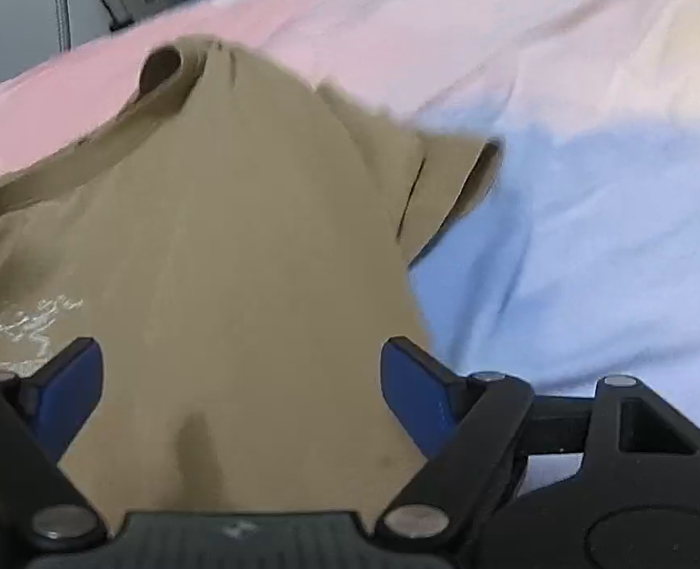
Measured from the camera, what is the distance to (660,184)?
0.707ft

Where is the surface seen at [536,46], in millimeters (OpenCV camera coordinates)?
(104, -122, 300)

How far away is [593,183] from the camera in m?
0.224

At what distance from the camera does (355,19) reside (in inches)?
14.36

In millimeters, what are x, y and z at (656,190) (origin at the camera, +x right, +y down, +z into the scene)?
(120, -32, 214)

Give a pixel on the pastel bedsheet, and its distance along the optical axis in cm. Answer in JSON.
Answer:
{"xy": [638, 189], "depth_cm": 21.6}

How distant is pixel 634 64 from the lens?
272 millimetres

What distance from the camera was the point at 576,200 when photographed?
0.221 metres

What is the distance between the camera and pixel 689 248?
192 mm

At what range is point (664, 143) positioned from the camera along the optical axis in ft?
0.755

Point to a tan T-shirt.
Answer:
(200, 230)

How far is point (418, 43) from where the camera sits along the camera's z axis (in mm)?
329
